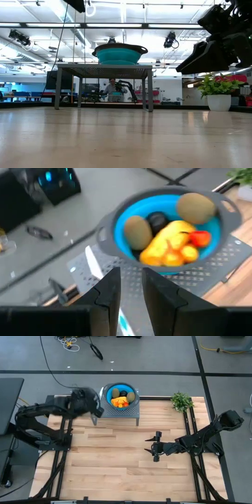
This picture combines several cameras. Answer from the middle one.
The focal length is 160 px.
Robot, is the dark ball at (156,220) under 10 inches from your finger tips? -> yes
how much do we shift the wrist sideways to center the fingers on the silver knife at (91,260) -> 3 inches to the left, more or less.
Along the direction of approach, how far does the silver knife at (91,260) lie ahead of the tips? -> 9 inches or so.
